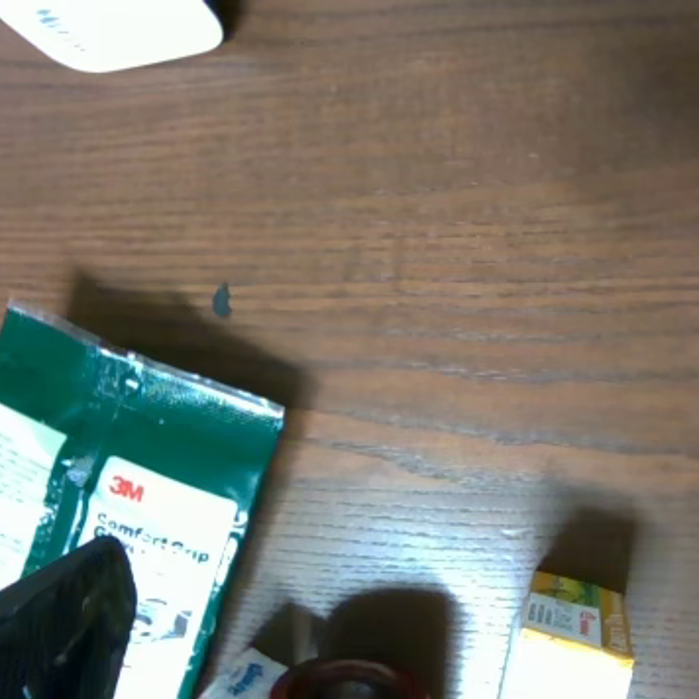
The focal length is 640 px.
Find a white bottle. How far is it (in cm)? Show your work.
Pixel: (101, 36)
Edge pixels: (24, 36), (222, 36)
Span in the image = 222 - 24 = 198 px
Actual span ~ 8.7 cm
Depth = focal length * actual span / span in the image = 640 * 8.7 / 198 = 28.1 cm
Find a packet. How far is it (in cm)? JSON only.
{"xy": [118, 450], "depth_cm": 26.6}
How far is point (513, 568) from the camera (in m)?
0.268
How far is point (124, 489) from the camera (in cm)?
26.5
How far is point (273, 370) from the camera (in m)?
0.292
